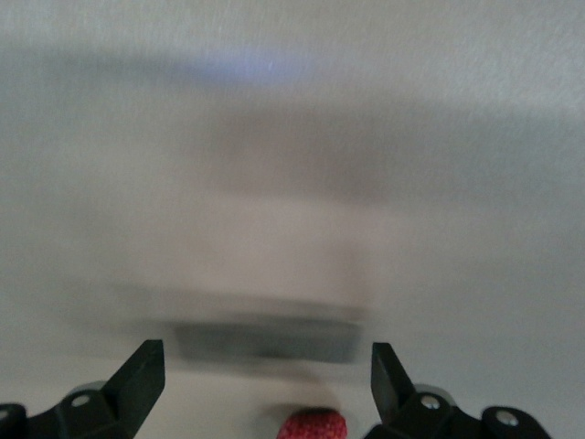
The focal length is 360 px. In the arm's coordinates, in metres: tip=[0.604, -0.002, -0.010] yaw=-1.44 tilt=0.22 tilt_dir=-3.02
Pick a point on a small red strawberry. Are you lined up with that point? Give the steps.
Small red strawberry: pixel (312, 422)
Where the gripper would land: (271, 349)
Gap right in the picture ≈ 0.017 m
Gap up in the picture ≈ -0.029 m
Picture right, in the arm's axes = (cos(yaw), sin(yaw)) = (cos(-1.44), sin(-1.44)) = (0.130, -0.991)
Picture up, in the arm's axes = (-sin(yaw), cos(yaw)) = (0.991, 0.130)
Move = gap right * picture right + gap up * picture up = 0.017 * (0.130, -0.991) + (-0.029) * (0.991, 0.130) = (-0.027, -0.021) m
New position = tip + move = (0.604, -0.002) + (-0.027, -0.021) = (0.577, -0.023) m
Distance to move = sqrt((-0.027)^2 + (-0.021)^2) = 0.034 m
Lined up (within 0.02 m)? 0.034 >= 0.02, so no
